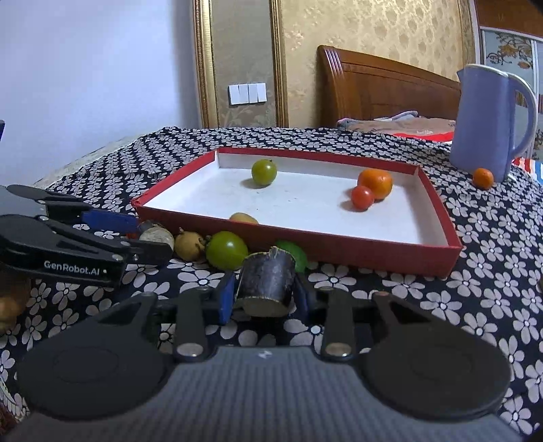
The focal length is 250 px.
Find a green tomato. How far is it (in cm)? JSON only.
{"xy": [264, 172], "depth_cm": 33.0}
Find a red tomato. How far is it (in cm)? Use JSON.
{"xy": [362, 197], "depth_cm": 26.5}
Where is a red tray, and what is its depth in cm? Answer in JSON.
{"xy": [451, 253], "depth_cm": 15.9}
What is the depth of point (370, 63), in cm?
120.1
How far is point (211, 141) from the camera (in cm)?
61.6
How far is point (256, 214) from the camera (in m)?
0.284
